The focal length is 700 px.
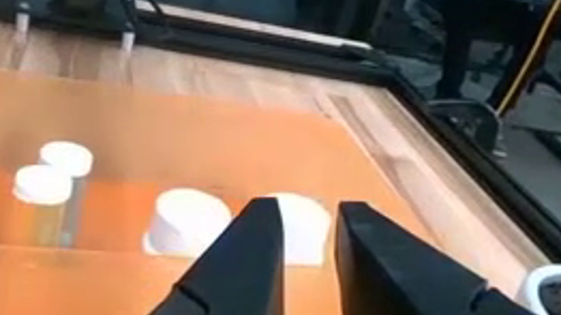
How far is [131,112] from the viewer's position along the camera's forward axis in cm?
45.2

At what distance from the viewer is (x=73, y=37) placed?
2.285 feet

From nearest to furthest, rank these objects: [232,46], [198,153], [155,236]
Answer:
[155,236], [198,153], [232,46]

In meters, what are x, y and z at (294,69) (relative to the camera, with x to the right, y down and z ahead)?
(0.015, -0.101, 0.792)

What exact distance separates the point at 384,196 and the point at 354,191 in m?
0.040

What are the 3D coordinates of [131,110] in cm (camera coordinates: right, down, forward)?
(-9.8, -3.1, 45.1)

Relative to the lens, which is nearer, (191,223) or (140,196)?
(191,223)

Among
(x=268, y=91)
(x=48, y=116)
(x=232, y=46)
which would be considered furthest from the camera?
(x=232, y=46)

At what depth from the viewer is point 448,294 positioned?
2.95 inches

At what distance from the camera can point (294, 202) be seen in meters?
0.354

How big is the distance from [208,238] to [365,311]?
0.753 ft

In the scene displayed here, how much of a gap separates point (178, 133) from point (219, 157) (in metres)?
0.034

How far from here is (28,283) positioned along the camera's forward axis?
11.33 inches

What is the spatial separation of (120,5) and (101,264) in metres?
0.491

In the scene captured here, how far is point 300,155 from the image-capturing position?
49.8 cm

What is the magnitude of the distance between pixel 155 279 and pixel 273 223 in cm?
21.2

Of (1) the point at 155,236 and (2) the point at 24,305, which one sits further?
(1) the point at 155,236

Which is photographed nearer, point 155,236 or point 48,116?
point 155,236

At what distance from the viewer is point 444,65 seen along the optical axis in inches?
120.83

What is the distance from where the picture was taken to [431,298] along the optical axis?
7.4cm

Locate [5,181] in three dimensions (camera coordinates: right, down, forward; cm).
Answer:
(-17.3, 1.5, 42.9)

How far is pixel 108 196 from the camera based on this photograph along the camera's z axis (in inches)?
17.64

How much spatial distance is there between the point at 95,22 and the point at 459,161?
0.393 metres
